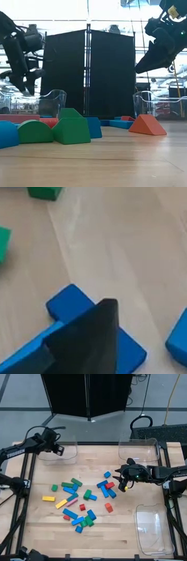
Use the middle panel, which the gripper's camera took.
<question>depth from camera for the surface at 57,338
Reply in plain English.</question>
<answer>7.9 cm.</answer>
<question>What's the depth to the surface at 184,299? Reply in plain English.</question>
<answer>Roughly 27.0 cm.</answer>
<question>The surface at 124,314: more than 10 cm from the lens or not? (Y/N)</question>
<answer>Y</answer>
<question>the surface at 18,304 further from lens than the surface at 104,355
(Y/N)</question>
<answer>Y</answer>
